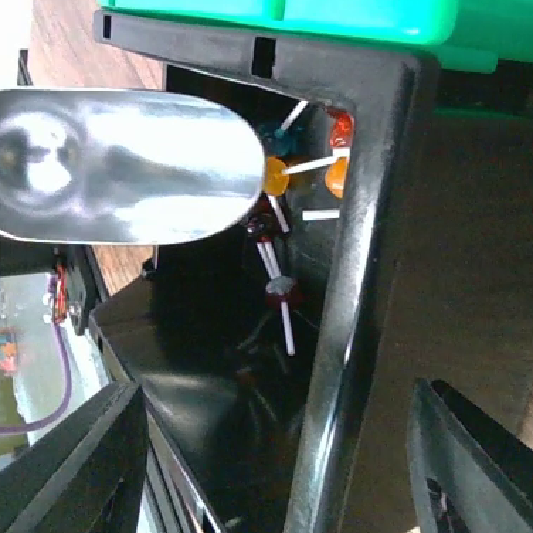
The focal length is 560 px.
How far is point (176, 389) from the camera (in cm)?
18.0
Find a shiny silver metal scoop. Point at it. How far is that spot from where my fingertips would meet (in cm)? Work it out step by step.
Where the fingertips would meet: pixel (277, 413), depth ≈ 9.5 cm
Shiny silver metal scoop: pixel (54, 165), depth ≈ 21.2 cm
Ahead = object depth - fingertip depth = 21.2 - 9.5 = 11.7 cm
Right of the fingertips ≈ -8.3 cm
Down from the fingertips ≈ -5.3 cm
Total distance = √(ahead² + right² + down²) = √(11.7² + (-8.3)² + (-5.3)²) = 15.3 cm
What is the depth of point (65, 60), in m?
0.52
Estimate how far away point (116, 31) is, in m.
0.16
